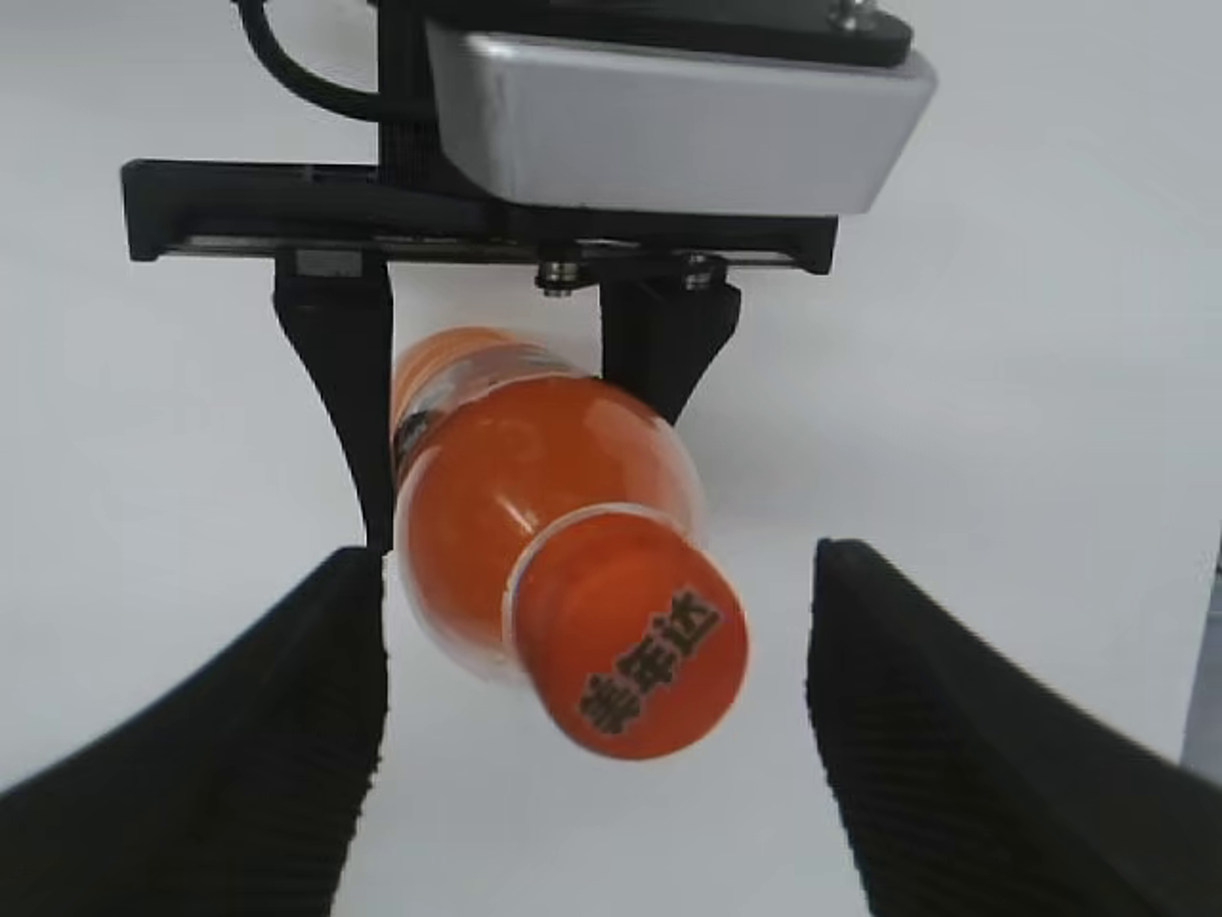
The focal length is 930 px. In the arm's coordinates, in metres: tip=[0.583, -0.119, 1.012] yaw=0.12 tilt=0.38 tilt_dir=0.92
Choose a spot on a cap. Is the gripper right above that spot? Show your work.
Cap: pixel (631, 625)
Going straight down, the gripper lands at: (601, 614)
Error right in the picture ≈ 0.004 m
Error up in the picture ≈ -0.001 m
Picture right, in the arm's axes = (cos(yaw), sin(yaw)) = (cos(0.12), sin(0.12)) = (0.993, 0.120)
Picture up, in the arm's axes = (-sin(yaw), cos(yaw)) = (-0.120, 0.993)
Move = error right × picture right + error up × picture up = 0.004 × (0.993, 0.120) + (-0.001) × (-0.120, 0.993) = (0.004, -0.001) m
New position = tip + move = (0.583, -0.119) + (0.004, -0.001) = (0.587, -0.120) m
Length of the move = √(0.004² + (-0.001)²) = 0.004 m
Lined up (within 0.02 m)? 0.004 < 0.02, so yes
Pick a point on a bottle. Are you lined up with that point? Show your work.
Bottle: pixel (554, 564)
Going straight down, the gripper lands at: (601, 614)
Error right in the picture ≈ -0.004 m
Error up in the picture ≈ 0.006 m
Picture right, in the arm's axes = (cos(yaw), sin(yaw)) = (cos(0.12), sin(0.12)) = (0.993, 0.120)
Picture up, in the arm's axes = (-sin(yaw), cos(yaw)) = (-0.120, 0.993)
Move = error right × picture right + error up × picture up = -0.004 × (0.993, 0.120) + 0.006 × (-0.120, 0.993) = (-0.005, 0.005) m
New position = tip + move = (0.583, -0.119) + (-0.005, 0.005) = (0.578, -0.114) m
Length of the move = √((-0.005)² + 0.005²) = 0.007 m
Lined up (within 0.02 m)? 0.007 < 0.02, so yes
